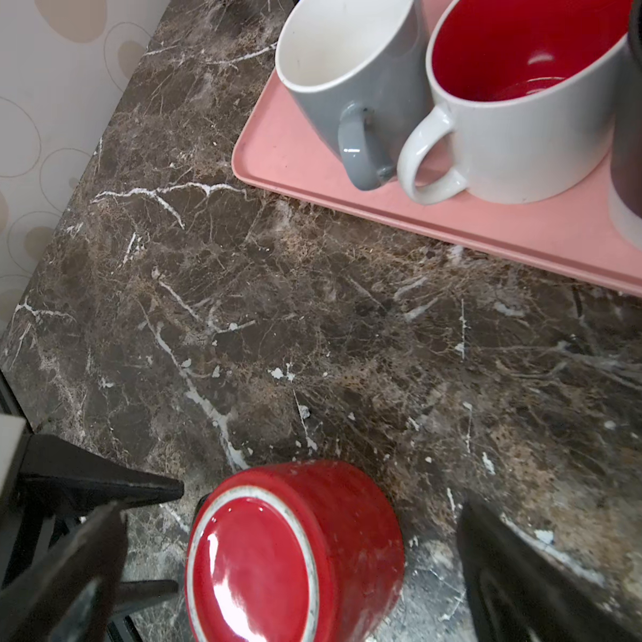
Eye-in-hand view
The vertical direction in the picture that takes the glossy red ceramic mug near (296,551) to the pink tray near (556,235) is up.
The side of the image the pink tray near (556,235) must move toward to reach the glossy red ceramic mug is the left.
